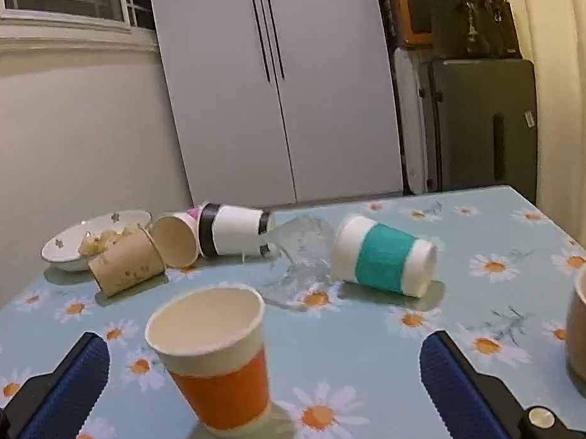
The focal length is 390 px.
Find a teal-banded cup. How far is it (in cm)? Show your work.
Position in the image: (380, 257)
Edge pixels: (376, 287), (391, 227)
Size in the image = √((391 − 376)² + (287 − 227)²) = 62 px
Actual size ≈ 6.0 cm
Depth = focal length × actual size ÷ size in the image = 390 × 6.0 ÷ 62 = 37.7 cm
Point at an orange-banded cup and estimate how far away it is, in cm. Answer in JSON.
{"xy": [208, 334], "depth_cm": 25.1}
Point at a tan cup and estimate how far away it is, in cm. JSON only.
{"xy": [131, 259], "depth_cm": 46.5}
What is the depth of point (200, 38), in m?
1.577
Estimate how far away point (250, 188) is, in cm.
182.6
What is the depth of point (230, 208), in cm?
51.0
